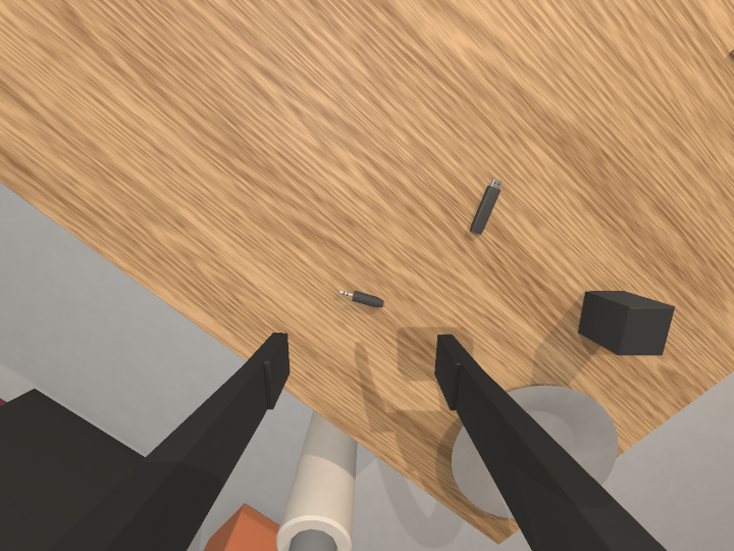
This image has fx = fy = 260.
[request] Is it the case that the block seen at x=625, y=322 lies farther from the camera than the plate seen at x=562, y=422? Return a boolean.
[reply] False
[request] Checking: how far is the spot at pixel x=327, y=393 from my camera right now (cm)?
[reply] Around 28.6 cm.
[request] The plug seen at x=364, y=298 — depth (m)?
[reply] The camera is 0.251 m from the plug seen at x=364, y=298.
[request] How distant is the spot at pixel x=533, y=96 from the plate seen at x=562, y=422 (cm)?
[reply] Around 32.4 cm.
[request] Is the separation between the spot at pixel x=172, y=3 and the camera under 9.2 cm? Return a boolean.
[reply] False
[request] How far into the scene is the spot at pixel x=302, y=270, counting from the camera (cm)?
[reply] Depth: 25.6 cm.
